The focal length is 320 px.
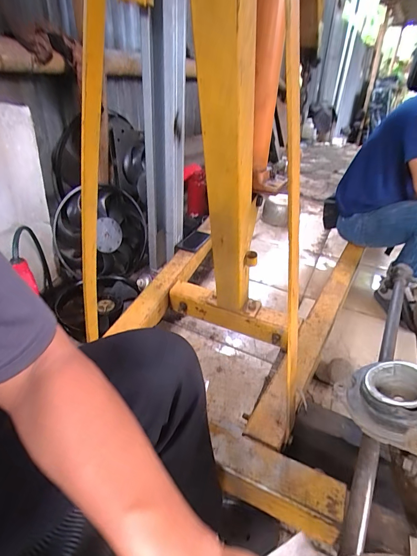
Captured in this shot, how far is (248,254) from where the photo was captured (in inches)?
30.10

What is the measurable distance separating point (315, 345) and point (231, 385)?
0.26m

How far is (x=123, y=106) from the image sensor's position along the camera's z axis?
1145 millimetres

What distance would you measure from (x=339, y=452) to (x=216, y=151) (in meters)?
0.60

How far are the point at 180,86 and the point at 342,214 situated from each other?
70.0 cm

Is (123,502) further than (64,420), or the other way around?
(64,420)

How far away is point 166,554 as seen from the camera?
0.22m

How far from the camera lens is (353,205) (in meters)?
1.14

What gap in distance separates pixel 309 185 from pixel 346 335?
1.26 metres

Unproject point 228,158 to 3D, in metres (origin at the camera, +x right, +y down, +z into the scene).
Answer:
(0.034, -0.209, 0.565)

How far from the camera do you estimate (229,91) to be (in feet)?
1.60

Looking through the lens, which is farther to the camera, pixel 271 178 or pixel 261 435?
pixel 271 178

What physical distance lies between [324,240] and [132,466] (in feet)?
5.01

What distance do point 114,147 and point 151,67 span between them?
0.30 m

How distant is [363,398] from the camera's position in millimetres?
429

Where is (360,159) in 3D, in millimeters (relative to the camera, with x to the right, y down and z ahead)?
(479, -373, 1016)

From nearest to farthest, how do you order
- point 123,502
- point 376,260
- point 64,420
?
point 123,502 < point 64,420 < point 376,260

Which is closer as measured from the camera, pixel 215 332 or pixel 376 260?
pixel 215 332

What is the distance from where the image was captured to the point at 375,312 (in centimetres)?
119.8

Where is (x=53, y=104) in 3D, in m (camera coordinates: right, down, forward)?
(-0.455, -0.508, 0.947)

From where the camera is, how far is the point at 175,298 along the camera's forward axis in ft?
3.09

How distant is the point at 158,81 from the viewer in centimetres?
88.9

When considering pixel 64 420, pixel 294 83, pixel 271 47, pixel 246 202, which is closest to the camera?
pixel 64 420
